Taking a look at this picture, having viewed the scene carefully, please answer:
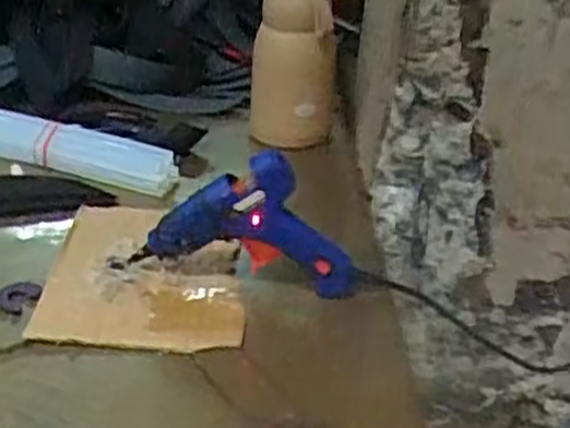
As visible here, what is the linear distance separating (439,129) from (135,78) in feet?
1.117

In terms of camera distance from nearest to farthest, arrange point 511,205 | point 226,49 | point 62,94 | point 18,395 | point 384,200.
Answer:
point 18,395
point 511,205
point 384,200
point 62,94
point 226,49

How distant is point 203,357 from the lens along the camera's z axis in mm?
485

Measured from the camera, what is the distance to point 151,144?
2.232 feet

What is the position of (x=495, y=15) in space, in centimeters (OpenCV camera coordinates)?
(13.3, -12.5, 53.6)

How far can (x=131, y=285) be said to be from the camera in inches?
21.26

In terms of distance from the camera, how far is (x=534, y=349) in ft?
2.126

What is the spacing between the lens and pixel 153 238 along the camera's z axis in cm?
53.8

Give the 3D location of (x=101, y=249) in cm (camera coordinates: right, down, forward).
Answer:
(-12.6, 2.4, 56.5)

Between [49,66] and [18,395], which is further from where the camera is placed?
[49,66]

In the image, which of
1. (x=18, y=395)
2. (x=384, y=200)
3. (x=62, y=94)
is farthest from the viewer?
(x=62, y=94)

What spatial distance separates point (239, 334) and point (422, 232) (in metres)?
0.210

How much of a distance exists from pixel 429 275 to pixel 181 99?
321 millimetres

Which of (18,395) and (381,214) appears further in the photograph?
(381,214)

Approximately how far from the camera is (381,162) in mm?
670

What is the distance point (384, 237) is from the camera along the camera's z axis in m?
0.686

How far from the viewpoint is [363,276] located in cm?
54.2

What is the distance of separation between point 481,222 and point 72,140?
33.3cm

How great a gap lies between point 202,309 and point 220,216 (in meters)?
0.059

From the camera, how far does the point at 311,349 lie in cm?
49.5

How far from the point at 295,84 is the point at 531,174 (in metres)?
0.293

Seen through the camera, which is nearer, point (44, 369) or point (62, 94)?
point (44, 369)

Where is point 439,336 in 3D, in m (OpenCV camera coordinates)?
(0.119, 0.095, 0.649)
